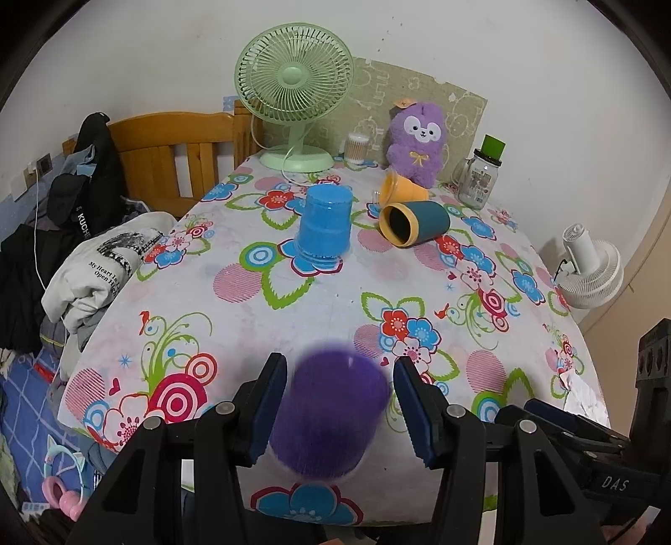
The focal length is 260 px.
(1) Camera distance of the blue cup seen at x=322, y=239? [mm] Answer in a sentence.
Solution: The blue cup seen at x=322, y=239 lies at roughly 291 millimetres from the camera.
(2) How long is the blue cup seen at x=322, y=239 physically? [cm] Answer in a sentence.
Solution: The maximum extent of the blue cup seen at x=322, y=239 is roughly 10.1 centimetres.
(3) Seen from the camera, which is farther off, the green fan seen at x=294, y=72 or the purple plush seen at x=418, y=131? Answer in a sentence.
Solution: Between the purple plush seen at x=418, y=131 and the green fan seen at x=294, y=72, the one that lies farther from the camera is the purple plush.
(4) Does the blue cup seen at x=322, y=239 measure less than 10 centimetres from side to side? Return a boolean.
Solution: True
